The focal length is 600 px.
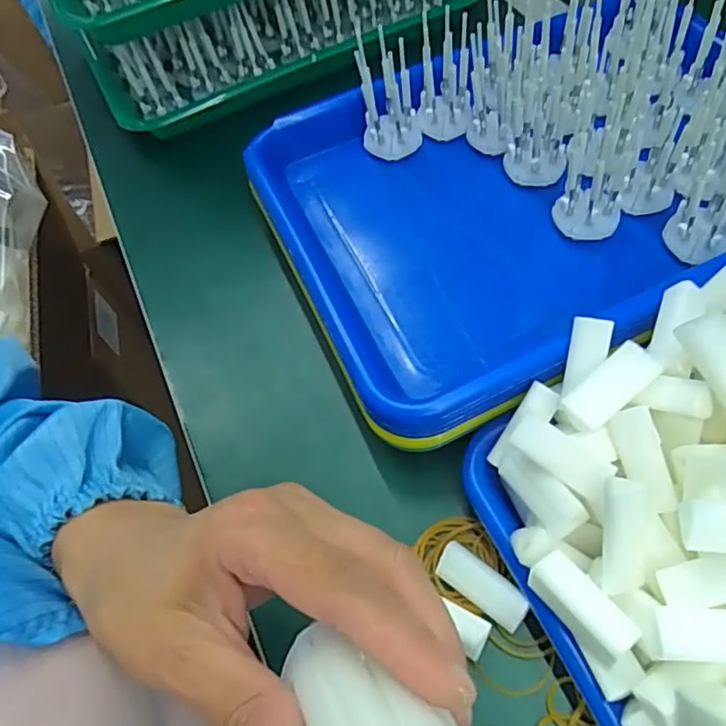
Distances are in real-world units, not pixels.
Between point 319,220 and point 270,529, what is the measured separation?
0.254 metres

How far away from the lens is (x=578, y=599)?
0.230 meters

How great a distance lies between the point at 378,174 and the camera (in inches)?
16.27

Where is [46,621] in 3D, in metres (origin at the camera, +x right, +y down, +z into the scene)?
(-0.105, 0.087, 0.213)

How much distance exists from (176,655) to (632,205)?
0.325 meters

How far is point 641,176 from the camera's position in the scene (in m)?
0.346

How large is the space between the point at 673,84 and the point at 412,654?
15.97 inches

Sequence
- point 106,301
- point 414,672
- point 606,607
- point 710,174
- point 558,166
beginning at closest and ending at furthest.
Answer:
point 414,672, point 606,607, point 710,174, point 558,166, point 106,301

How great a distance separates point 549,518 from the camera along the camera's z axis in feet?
0.825

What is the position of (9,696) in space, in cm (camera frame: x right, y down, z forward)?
(-10.5, 10.1, 19.3)

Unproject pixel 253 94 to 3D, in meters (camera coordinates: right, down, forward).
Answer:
(-0.087, -0.221, 0.506)

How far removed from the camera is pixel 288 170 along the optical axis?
1.356ft

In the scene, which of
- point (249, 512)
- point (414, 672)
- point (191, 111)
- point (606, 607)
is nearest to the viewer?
point (414, 672)

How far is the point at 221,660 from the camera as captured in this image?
17.8cm

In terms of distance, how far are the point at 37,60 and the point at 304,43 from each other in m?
0.572

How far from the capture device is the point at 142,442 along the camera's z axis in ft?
1.040

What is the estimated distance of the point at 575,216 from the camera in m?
0.336

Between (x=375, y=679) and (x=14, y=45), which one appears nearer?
(x=375, y=679)

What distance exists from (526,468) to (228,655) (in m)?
0.144

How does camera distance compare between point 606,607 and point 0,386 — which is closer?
point 606,607

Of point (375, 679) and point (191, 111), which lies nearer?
point (375, 679)

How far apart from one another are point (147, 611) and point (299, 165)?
307 mm

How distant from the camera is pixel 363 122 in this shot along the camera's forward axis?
41.4 centimetres
